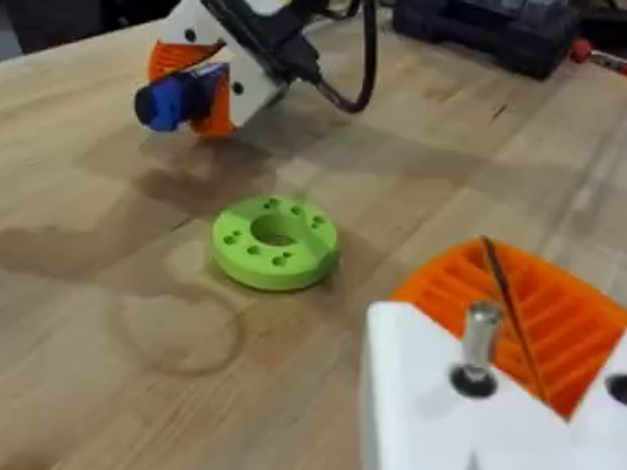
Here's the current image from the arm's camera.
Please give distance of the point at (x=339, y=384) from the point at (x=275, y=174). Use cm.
Somewhere around 22.5 cm.
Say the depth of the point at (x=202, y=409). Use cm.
About 32.8 cm from the camera.
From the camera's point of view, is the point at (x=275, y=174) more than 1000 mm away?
Nope.
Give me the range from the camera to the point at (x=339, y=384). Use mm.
Somewhere near 352 mm.
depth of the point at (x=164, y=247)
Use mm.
The camera is 429 mm from the point at (x=164, y=247).
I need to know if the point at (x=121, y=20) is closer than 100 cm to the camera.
Nope.
